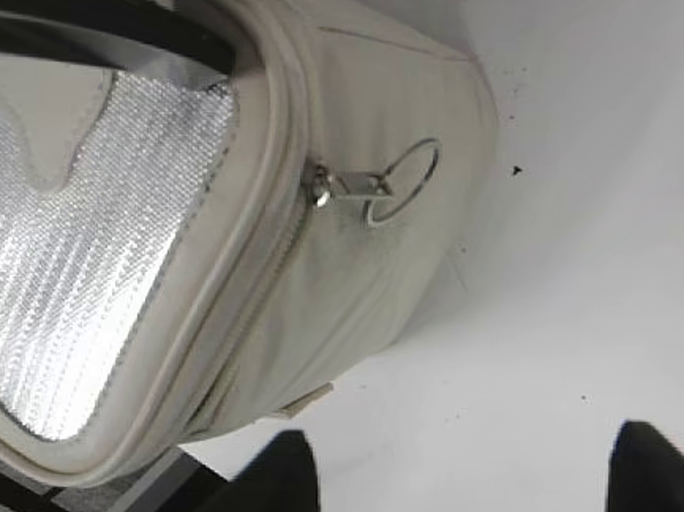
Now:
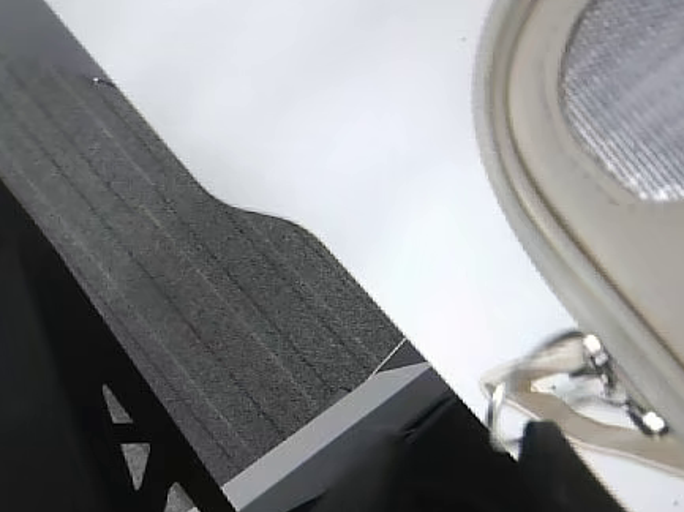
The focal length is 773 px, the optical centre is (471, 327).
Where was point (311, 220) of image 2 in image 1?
out of view
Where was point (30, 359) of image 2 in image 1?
out of view
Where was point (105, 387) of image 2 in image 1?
out of view
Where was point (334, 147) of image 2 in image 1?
out of view
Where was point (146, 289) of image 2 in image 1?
hidden
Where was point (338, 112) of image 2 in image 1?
out of view
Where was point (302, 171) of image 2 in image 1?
out of view
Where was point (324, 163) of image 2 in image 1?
out of view
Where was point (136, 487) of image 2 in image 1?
out of view
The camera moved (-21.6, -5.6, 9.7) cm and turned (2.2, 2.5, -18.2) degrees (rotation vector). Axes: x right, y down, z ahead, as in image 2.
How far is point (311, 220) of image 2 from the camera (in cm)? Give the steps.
Same point in image 1: out of view, so can't triangulate
Estimated depth ~ 31.9 cm
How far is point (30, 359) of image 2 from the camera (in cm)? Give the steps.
Same point in image 1: out of view, so can't triangulate
Estimated depth ~ 35.1 cm
